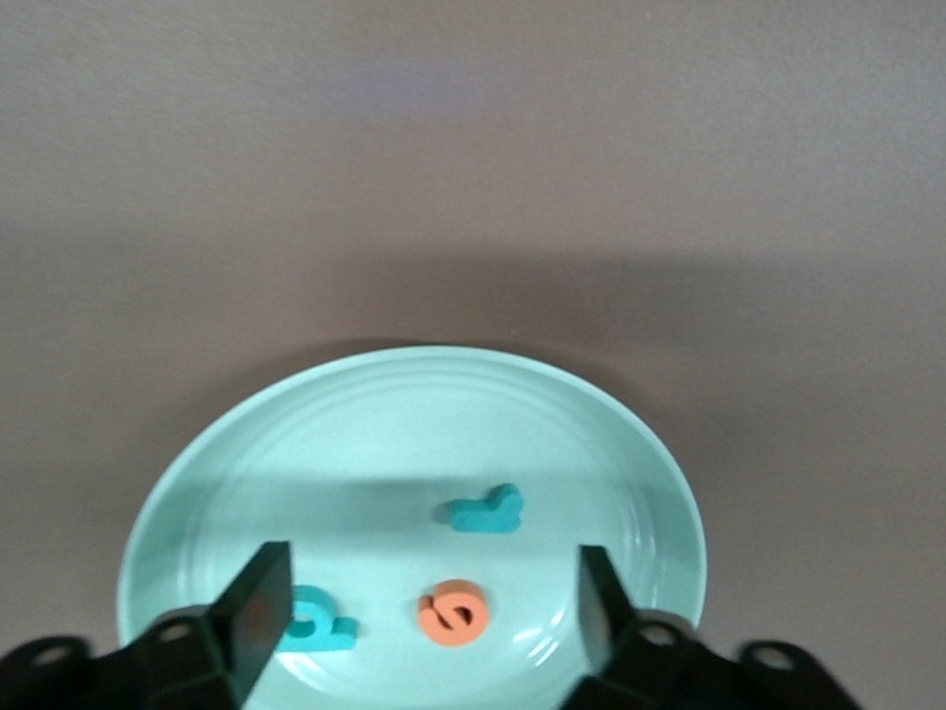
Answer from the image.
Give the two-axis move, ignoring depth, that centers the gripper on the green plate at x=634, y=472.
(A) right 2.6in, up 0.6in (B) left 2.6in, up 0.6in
(A)

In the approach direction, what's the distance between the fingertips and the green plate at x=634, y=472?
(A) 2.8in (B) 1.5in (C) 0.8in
(B)

